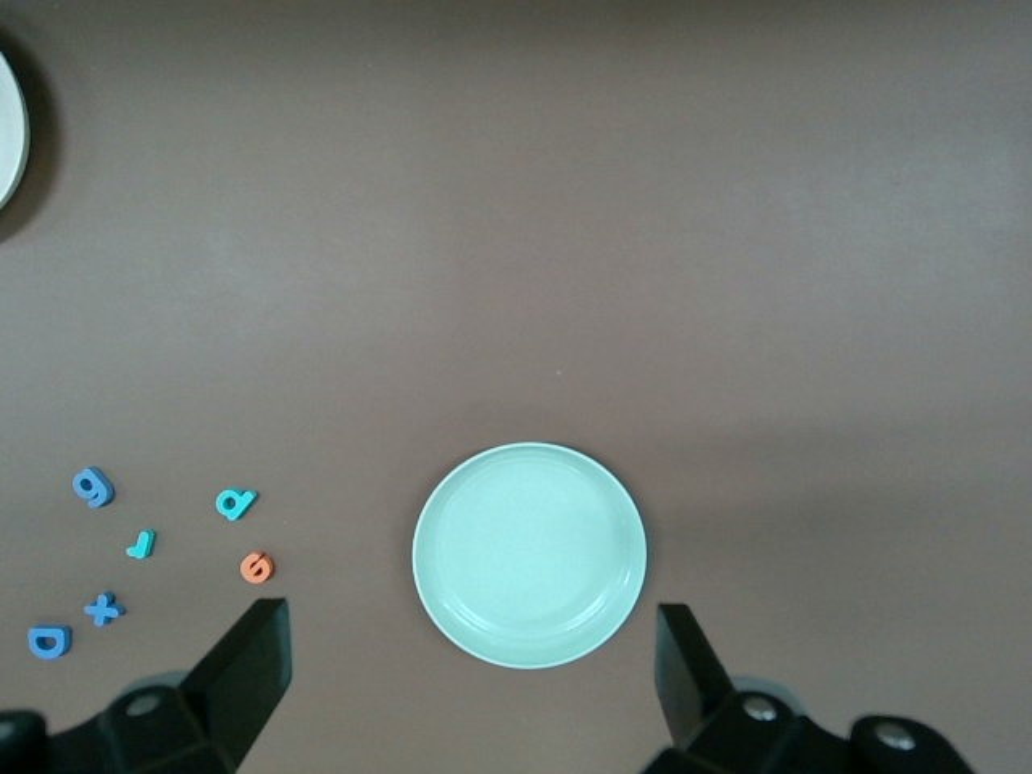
the green plate at (x=528, y=547) breadth (metres)	0.20
the green plate at (x=528, y=547) z-depth (metres)	0.55
